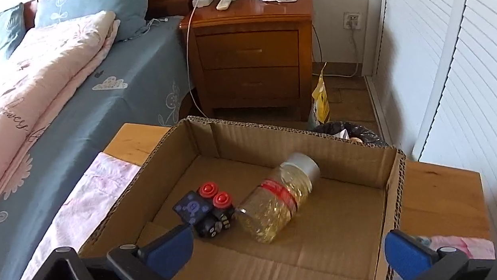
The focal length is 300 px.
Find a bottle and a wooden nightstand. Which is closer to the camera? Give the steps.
Bottle: pixel (270, 207), depth ≈ 26.6 cm
Wooden nightstand: pixel (250, 52), depth ≈ 102.4 cm
Comparison: 26.6 < 102.4
Answer: bottle
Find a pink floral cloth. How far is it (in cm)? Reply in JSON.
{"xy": [78, 47], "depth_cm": 72.7}
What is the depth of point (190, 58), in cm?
104.0
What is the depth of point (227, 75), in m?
1.099
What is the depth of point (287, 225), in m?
0.296
